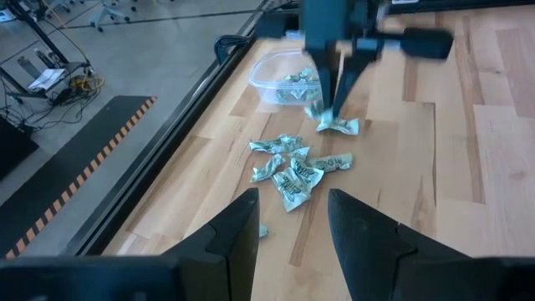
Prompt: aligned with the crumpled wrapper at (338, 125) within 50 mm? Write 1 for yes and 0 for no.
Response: 0

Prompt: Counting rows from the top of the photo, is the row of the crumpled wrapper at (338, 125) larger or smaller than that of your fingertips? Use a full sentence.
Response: The row number is smaller for the crumpled wrapper at (338, 125).

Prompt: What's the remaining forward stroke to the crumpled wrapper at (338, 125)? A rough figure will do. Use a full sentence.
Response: To be level with the crumpled wrapper at (338, 125), the gripper must still advance 265 mm.

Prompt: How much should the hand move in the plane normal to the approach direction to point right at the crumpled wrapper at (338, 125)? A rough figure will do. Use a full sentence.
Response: The gripper should go 83 mm to the right and 36 mm down.

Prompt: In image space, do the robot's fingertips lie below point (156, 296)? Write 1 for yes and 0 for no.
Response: 0.

